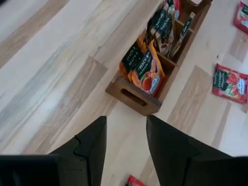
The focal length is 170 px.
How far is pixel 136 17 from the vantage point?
328 mm

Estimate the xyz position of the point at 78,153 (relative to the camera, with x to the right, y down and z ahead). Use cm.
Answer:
(-1.7, 2.2, 5.9)

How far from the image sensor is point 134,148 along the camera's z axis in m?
0.262

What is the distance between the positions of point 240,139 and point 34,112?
35.7 centimetres

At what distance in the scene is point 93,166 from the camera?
6.6 centimetres

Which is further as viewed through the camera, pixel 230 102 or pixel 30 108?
pixel 230 102

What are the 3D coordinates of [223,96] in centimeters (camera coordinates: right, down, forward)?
(19.0, 0.8, 33.2)

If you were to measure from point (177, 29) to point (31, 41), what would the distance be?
244 mm

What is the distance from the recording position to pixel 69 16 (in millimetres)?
290

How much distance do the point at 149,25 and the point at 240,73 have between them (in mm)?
238

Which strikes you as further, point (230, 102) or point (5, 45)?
point (230, 102)

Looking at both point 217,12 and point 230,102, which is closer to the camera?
point 230,102

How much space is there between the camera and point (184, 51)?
10.82 inches

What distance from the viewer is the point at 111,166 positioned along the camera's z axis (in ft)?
0.804

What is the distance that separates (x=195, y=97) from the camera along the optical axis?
0.316 m

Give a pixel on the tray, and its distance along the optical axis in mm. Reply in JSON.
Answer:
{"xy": [133, 98], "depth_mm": 245}

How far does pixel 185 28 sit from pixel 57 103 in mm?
218

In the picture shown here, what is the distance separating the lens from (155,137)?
0.089 m
